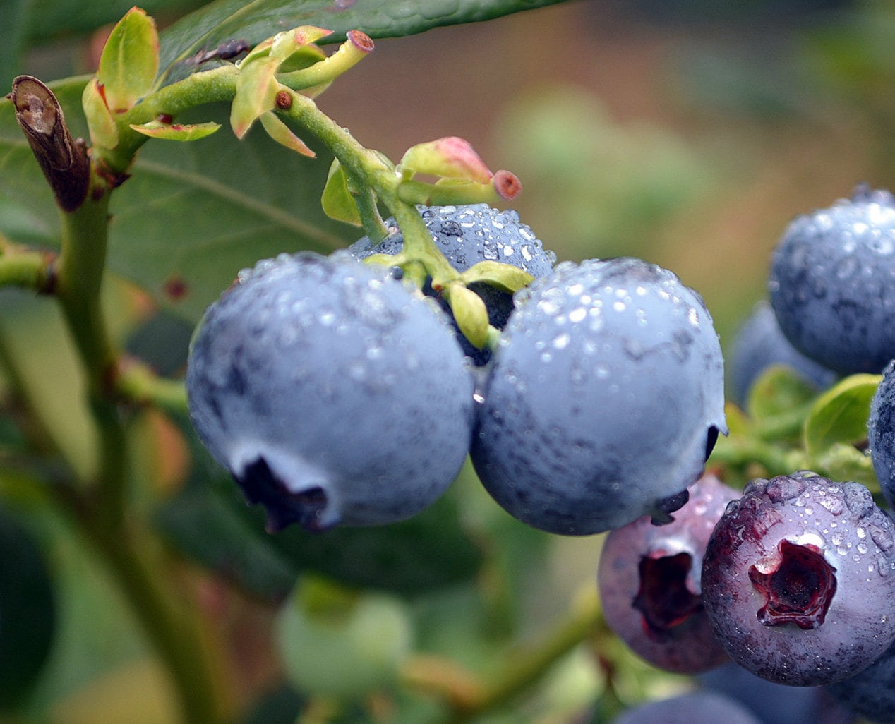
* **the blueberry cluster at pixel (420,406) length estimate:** 3 centimeters
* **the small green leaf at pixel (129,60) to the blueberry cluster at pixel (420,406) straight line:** 3 centimeters
